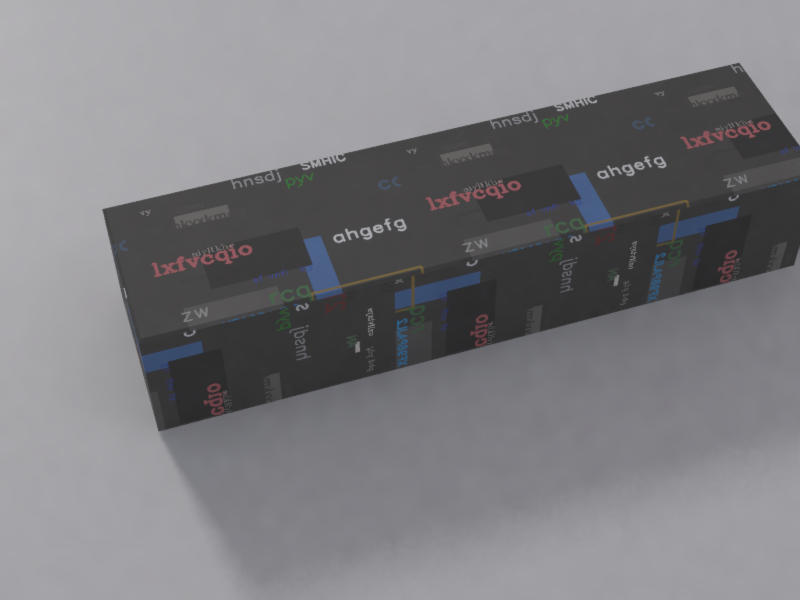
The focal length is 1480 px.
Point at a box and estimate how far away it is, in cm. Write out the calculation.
Location: (452, 241)
Opposite edges: (438, 132), (491, 344)
Apparent size = sqrt((491 - 438)^2 + (344 - 132)^2) = 219 px
True size ≈ 5.8 cm
Depth = focal length * true size / apparent size = 1480 * 5.8 / 219 = 39.2 cm
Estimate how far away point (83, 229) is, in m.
0.423
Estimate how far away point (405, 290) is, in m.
0.366
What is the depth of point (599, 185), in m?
0.381
